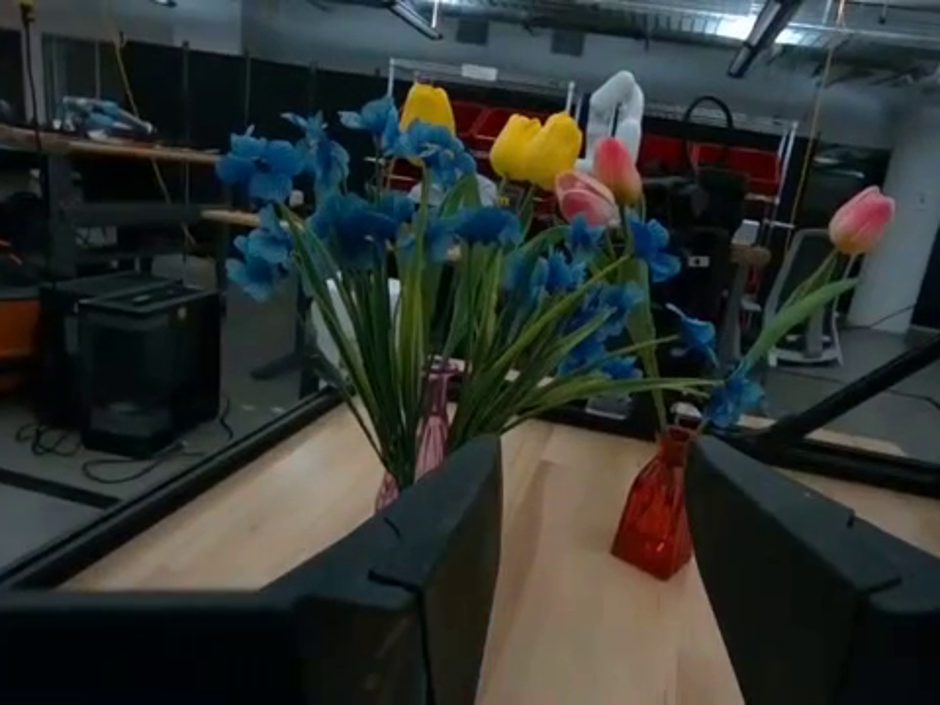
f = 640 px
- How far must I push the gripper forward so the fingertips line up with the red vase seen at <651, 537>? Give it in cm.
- 33.4 cm
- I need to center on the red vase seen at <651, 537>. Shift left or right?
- right
